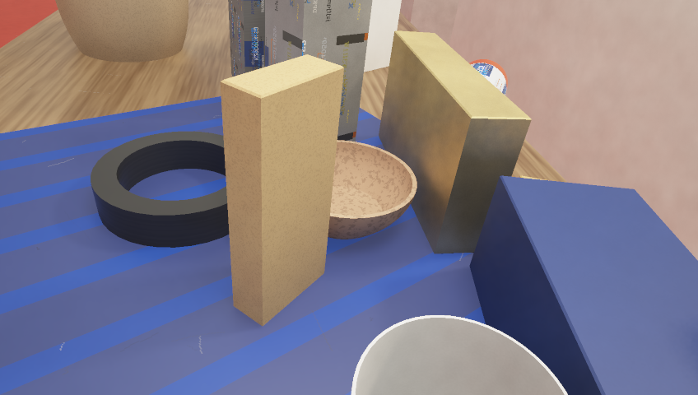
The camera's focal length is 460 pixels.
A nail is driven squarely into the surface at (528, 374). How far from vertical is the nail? 89°.
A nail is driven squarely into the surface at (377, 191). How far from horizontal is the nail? 42°.
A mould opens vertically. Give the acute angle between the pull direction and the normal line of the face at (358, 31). 90°.
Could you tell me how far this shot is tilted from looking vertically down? 56°.
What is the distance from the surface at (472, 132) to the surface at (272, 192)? 5 inches.
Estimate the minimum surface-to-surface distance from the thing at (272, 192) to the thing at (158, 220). 2 inches.
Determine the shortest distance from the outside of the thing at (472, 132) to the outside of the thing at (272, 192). 3 inches.
